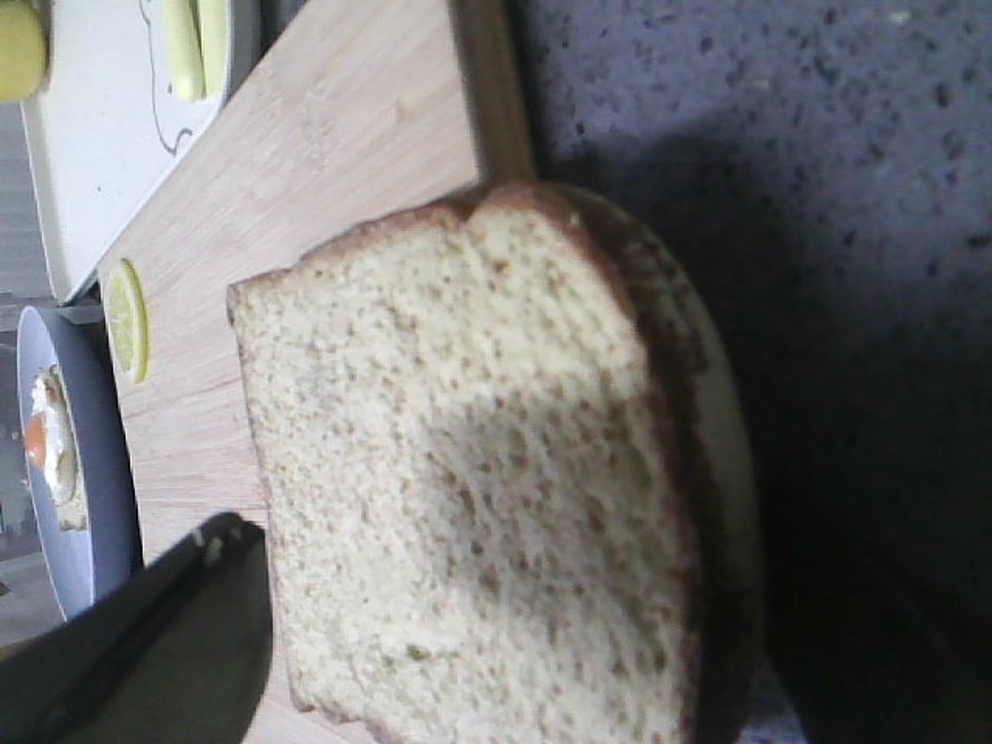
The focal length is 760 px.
**Question:** Does moving the bread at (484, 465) to where the lemon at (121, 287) is mean moving it farther from the camera or closer to the camera?
A: farther B: closer
**Answer:** A

**Question:** With the gripper held fixed, is a leftward move what the cutting board at (380, 109) needs to line up with it?
A: Yes B: No
**Answer:** B

**Question:** On the screen, to get to the lemon, which vertical direction does the cutting board at (380, 109) need to take?
A: down B: up
**Answer:** A

**Question:** How does the cutting board at (380, 109) compare with the lemon in distance from the camera? Pick closer or farther.
A: closer B: farther
**Answer:** A

**Question:** Keeping the bread where it is, which way must the lemon be moved to reach it, right or left?
A: left B: right
**Answer:** B

**Question:** Vertical direction only, in the image: which way is the cutting board at (380, 109) from the bread, up or down?
A: down B: up
**Answer:** B

